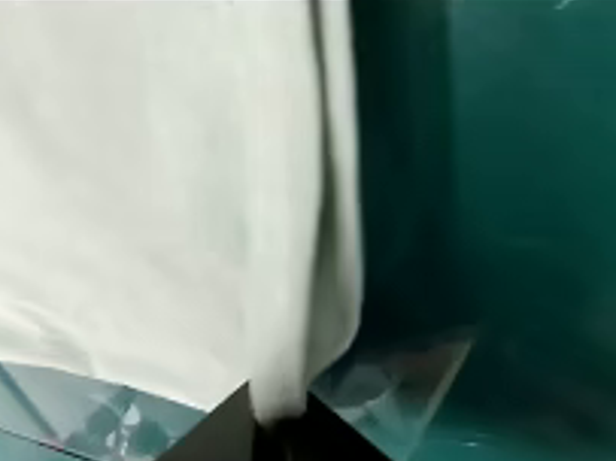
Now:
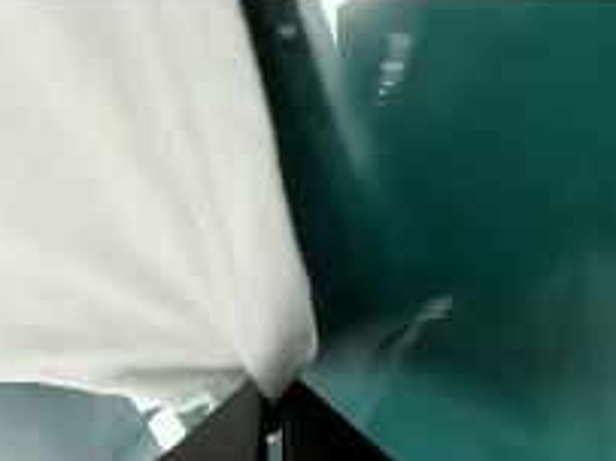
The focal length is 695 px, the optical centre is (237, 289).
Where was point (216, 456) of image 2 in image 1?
on the gripper
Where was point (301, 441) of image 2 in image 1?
on the gripper
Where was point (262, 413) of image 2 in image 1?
on the gripper
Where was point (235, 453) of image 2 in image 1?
on the gripper
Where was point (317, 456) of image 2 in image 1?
on the gripper
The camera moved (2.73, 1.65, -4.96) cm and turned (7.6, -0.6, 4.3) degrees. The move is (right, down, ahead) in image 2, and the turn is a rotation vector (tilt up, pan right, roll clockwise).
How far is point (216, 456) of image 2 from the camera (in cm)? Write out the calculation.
Same point in image 1: it moves with the camera, so can't triangulate
Depth ≈ 12.0 cm
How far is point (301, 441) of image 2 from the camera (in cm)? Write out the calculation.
Same point in image 1: it moves with the camera, so can't triangulate
Depth ≈ 12.7 cm
